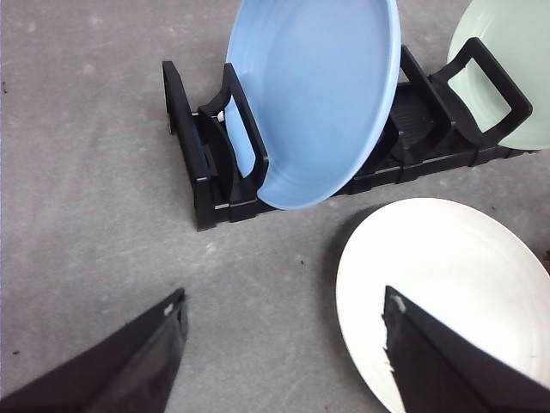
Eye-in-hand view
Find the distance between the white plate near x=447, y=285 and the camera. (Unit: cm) 36cm
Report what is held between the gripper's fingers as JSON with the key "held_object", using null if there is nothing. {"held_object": null}
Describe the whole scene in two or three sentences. A black rack stands on a mottled grey-brown surface, with a light blue plate and a pale green plate resting in it. A white plate lies on the surface in front of the rack. Two dark gripper fingers reach in from the bottom of the view, spread apart.
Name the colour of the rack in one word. Black
